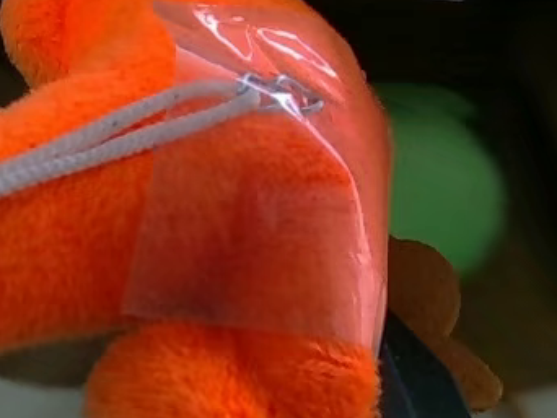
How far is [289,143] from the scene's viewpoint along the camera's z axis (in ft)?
0.203

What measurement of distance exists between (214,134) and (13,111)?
21 mm

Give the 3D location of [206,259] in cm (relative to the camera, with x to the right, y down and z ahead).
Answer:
(-0.7, 0.5, 5.8)

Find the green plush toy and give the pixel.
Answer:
(442,186)

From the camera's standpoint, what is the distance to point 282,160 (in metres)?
0.061

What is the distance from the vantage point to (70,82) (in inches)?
2.55

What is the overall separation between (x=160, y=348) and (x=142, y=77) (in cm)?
2.7

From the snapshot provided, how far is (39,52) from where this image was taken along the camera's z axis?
0.266 feet

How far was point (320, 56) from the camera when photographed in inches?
3.00

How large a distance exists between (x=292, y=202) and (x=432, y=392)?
26 millimetres

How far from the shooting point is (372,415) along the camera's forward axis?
0.060 metres

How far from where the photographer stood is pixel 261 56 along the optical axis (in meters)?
0.071

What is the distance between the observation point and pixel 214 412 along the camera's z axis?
0.055 meters

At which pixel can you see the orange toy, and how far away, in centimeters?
(171,243), 5.8 centimeters

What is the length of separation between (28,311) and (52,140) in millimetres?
16

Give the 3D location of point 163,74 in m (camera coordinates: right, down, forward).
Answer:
(-0.012, -0.014, 0.065)
